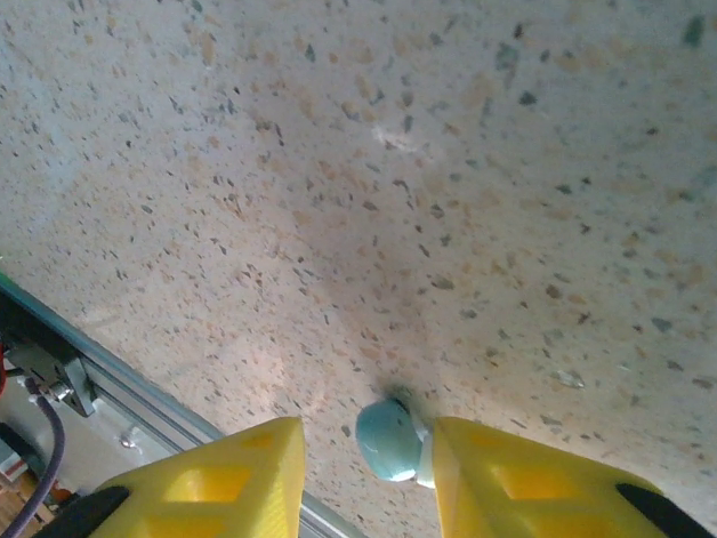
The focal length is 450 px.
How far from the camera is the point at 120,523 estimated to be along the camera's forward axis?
0.055 metres

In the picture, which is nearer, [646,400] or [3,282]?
[646,400]

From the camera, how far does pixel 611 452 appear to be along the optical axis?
0.088m

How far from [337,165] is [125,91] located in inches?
2.37

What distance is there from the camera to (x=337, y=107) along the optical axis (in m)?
0.079

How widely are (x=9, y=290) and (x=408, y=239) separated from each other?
0.878ft

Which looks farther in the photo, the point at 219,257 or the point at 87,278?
the point at 87,278

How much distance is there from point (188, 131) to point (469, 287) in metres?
0.071

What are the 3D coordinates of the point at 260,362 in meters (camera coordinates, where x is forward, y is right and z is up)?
(0.143, -0.031, -0.030)

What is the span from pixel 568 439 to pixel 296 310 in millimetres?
70

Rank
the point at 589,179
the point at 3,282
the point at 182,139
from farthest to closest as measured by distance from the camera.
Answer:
the point at 3,282 → the point at 182,139 → the point at 589,179

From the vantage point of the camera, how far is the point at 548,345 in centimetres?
8.2

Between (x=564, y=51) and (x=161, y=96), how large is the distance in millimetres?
84

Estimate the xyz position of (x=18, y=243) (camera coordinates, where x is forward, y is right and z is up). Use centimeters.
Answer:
(20.3, -15.5, 1.1)

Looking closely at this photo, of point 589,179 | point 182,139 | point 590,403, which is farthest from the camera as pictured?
point 182,139

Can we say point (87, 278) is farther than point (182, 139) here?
Yes

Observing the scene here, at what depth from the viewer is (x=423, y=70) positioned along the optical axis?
6.8 cm

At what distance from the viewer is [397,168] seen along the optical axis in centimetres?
7.9

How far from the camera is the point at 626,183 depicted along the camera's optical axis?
6.1cm

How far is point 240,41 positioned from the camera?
0.269 ft

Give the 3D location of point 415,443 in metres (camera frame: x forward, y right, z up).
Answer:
(0.109, 0.014, -0.043)

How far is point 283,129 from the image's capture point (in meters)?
0.088
